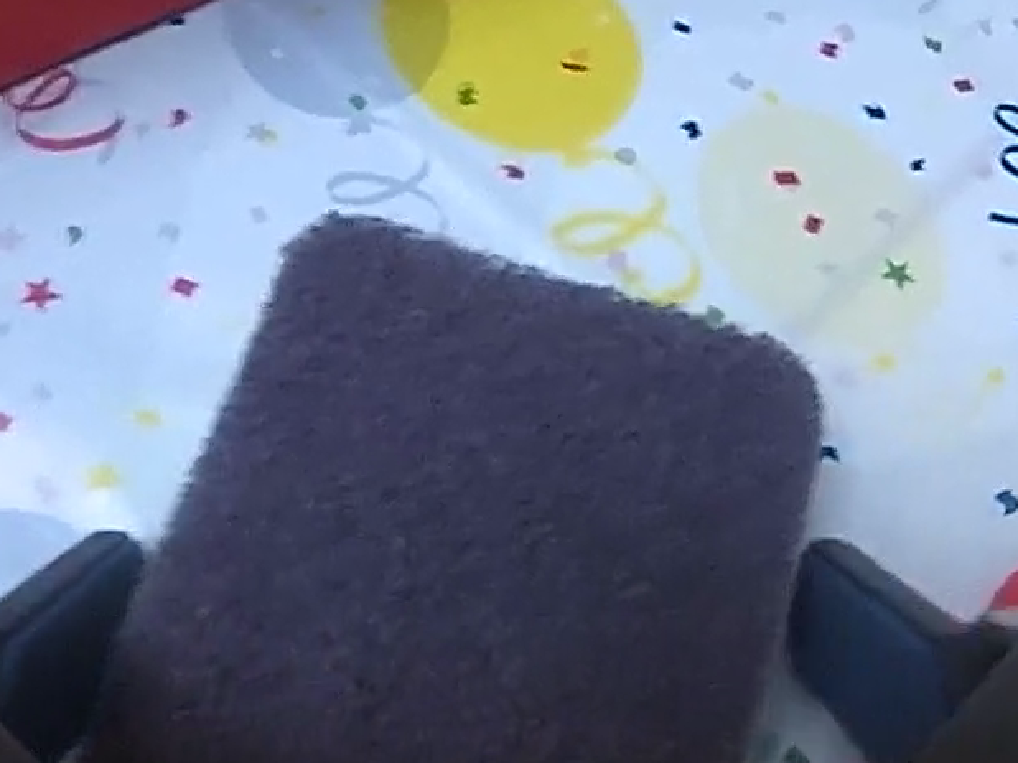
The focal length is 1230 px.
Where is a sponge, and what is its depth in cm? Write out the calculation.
Pixel: (491, 566)
Opposite edges: (168, 519), (756, 693)
Size in pixels = sqrt((756 - 168)**2 + (693 - 519)**2) = 613 px
True size ~ 6.2 cm
Distance from the camera = focal length * true size / size in pixels = 1230 * 6.2 / 613 = 12.4 cm
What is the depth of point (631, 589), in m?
0.121
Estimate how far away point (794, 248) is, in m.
0.187
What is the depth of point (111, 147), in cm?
19.1
